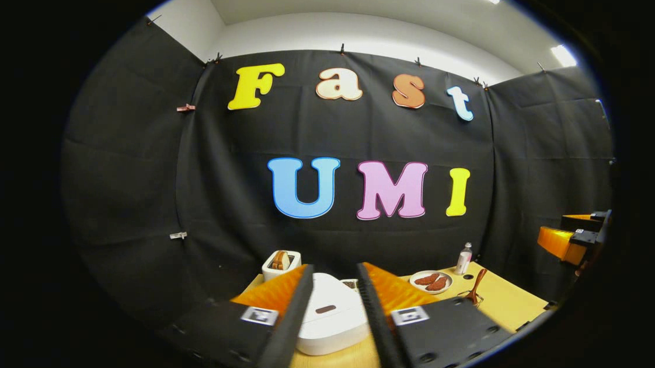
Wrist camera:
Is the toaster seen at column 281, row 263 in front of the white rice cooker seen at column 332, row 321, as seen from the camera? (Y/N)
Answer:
N
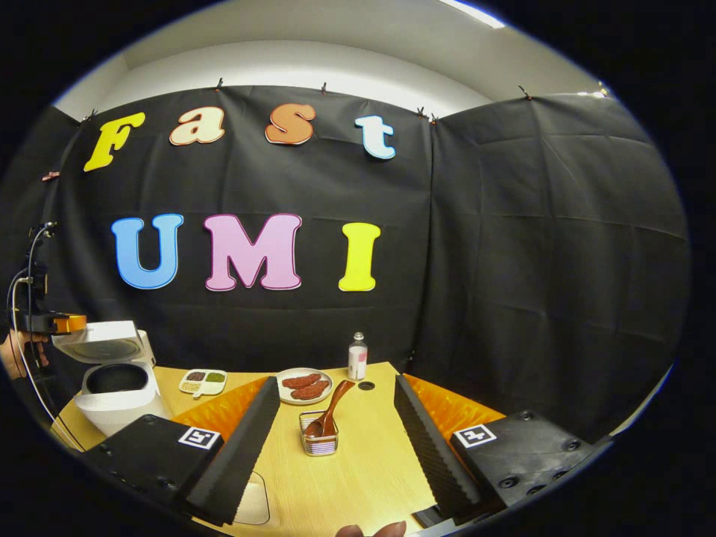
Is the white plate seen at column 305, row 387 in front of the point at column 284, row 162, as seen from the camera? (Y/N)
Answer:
Y
